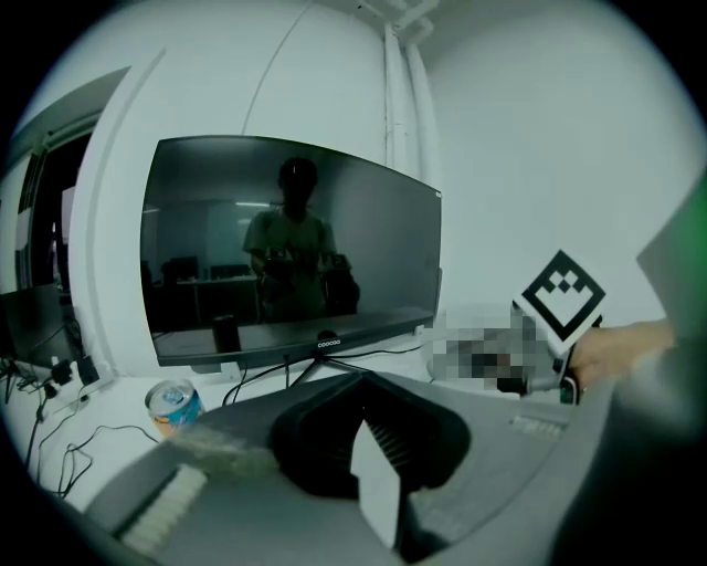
Q: Which of the two, the spot at pixel (420, 150) or the spot at pixel (275, 350), is further from the camera?
[A] the spot at pixel (275, 350)
[B] the spot at pixel (420, 150)
A: [B]
Q: depth check: the spot at pixel (294, 299) vs the spot at pixel (426, 350), which is farther
[A] the spot at pixel (294, 299)
[B] the spot at pixel (426, 350)
A: [B]
Q: Out of the spot at pixel (310, 353) and the spot at pixel (482, 180), which one is the farther away?
[A] the spot at pixel (482, 180)
[B] the spot at pixel (310, 353)
A: [A]
Q: How far from the camera would you say the spot at pixel (261, 154) is?
[A] 7.1 cm
[B] 9.9 cm
[C] 19.7 cm
[D] 14.0 cm
A: [C]
Q: What's the spatial distance between the spot at pixel (482, 180) and the spot at pixel (310, 353)?
[A] 33.7 cm
[B] 95.7 cm
[C] 56.8 cm
A: [B]
Q: I'd like to know the distance between the spot at pixel (420, 150) and the spot at pixel (275, 350).
[A] 93.9 cm
[B] 275.5 cm
[C] 160.9 cm
A: [A]
